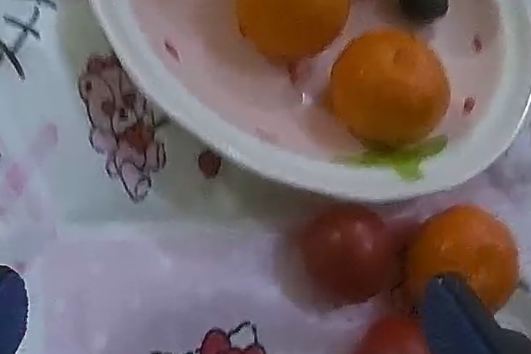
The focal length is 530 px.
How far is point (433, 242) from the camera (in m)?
0.165
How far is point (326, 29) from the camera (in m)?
0.188
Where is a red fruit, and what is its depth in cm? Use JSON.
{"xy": [345, 247], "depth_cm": 16.4}
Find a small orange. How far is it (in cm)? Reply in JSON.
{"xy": [388, 88], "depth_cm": 17.6}
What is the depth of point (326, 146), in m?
0.189
